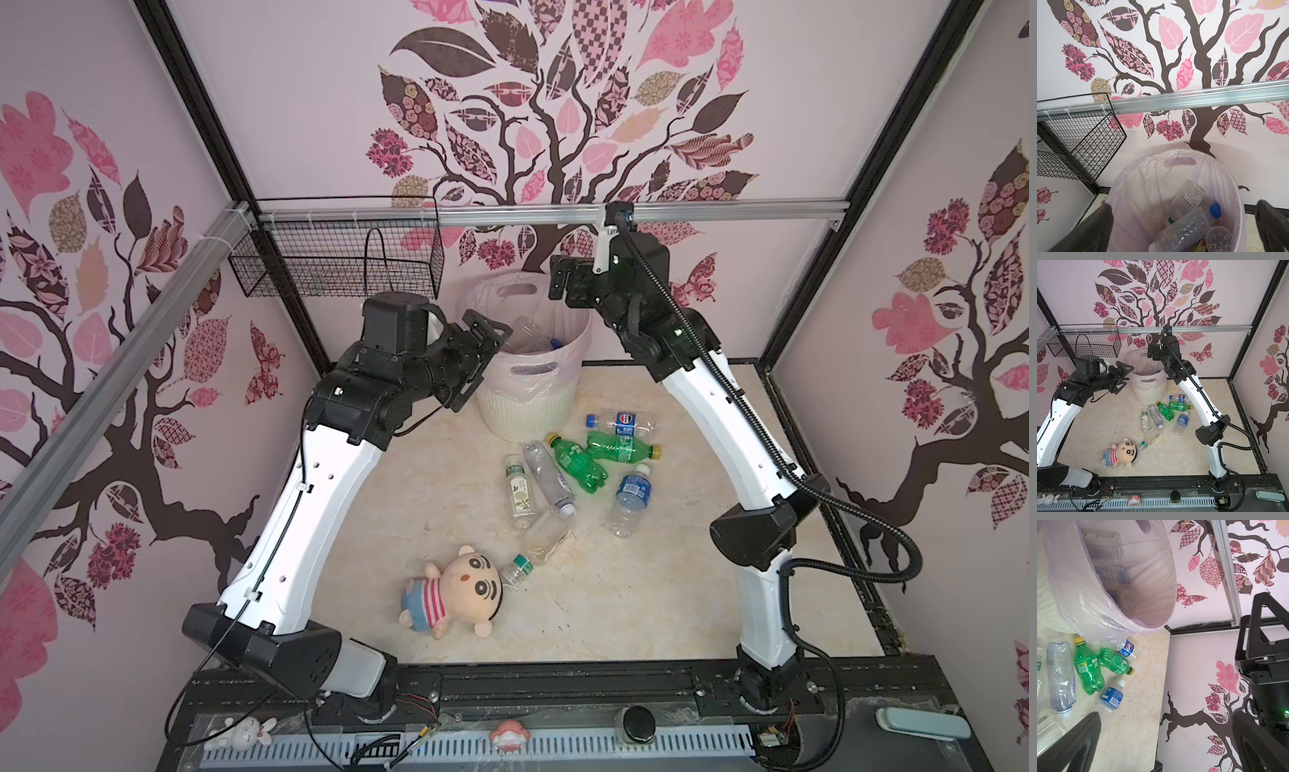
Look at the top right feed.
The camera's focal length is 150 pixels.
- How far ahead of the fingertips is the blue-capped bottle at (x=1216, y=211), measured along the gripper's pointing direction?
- 0.192 m.
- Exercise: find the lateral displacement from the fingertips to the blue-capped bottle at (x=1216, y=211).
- 0.089 m right.
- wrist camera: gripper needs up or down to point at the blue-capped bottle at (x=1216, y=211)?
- Down.
